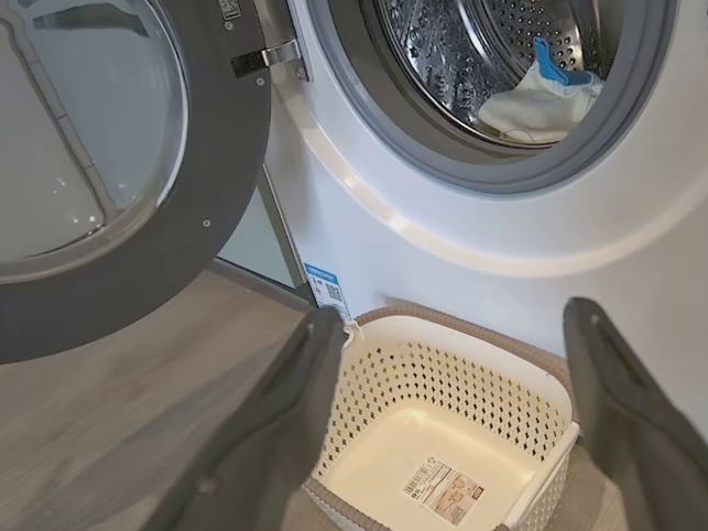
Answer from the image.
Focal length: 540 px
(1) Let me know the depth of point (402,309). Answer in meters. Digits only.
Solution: 0.643
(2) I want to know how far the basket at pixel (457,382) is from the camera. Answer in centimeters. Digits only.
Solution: 64.2
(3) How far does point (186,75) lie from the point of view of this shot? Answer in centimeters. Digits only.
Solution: 49.1
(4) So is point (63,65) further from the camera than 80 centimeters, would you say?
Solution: No
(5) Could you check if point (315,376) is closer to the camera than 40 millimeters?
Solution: No
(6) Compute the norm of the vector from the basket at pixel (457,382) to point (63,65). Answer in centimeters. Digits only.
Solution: 49.4
